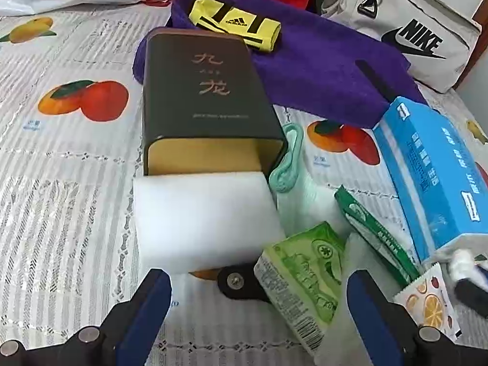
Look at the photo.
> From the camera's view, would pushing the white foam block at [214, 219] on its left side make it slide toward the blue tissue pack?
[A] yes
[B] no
A
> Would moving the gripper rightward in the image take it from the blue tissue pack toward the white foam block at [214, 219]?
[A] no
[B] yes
A
